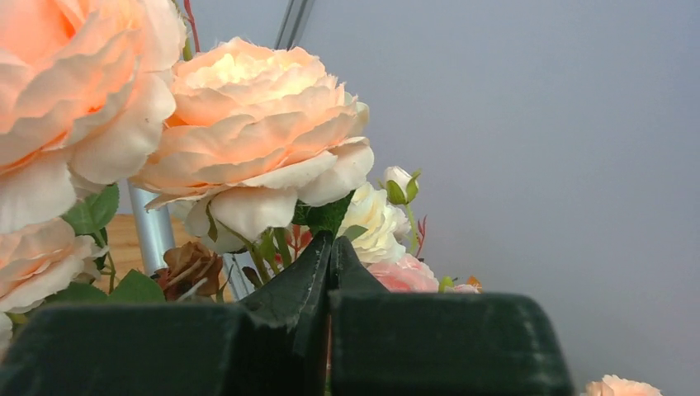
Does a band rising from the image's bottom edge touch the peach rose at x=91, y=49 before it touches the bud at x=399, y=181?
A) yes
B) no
B
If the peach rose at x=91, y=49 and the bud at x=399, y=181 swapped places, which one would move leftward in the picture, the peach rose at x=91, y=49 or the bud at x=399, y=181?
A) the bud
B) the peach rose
A
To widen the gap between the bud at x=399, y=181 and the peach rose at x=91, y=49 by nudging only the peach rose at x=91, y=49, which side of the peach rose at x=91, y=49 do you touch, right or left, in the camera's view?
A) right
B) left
A
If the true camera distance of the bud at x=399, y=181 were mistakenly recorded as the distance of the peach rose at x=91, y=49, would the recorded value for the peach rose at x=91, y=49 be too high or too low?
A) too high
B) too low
A
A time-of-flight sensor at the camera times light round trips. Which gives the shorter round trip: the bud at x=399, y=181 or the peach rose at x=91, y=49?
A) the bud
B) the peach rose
B
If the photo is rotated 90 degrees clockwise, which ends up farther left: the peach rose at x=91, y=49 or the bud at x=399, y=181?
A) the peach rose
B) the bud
B
